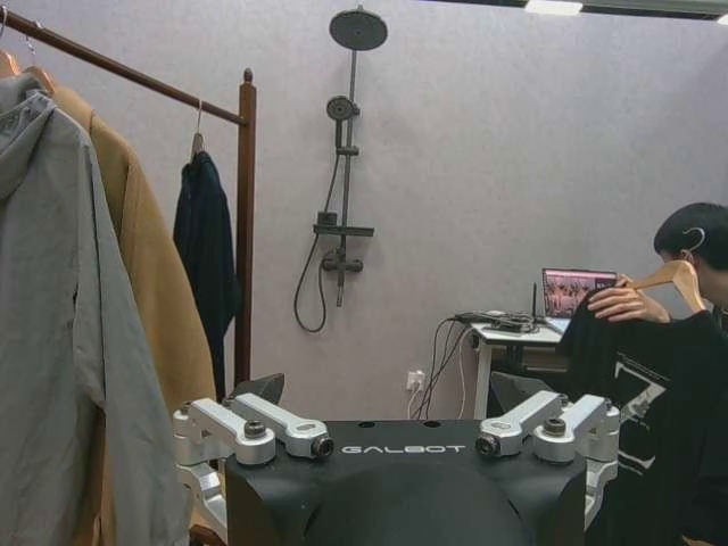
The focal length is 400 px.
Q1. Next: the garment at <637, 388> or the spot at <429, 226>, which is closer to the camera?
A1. garment at <637, 388>

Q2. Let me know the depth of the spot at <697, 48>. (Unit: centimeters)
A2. 179.4

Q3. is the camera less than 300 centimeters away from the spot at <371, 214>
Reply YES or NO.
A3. YES

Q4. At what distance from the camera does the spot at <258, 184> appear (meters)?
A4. 1.810

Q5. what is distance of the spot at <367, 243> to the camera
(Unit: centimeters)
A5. 184.4

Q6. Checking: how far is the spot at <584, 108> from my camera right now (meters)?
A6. 1.806

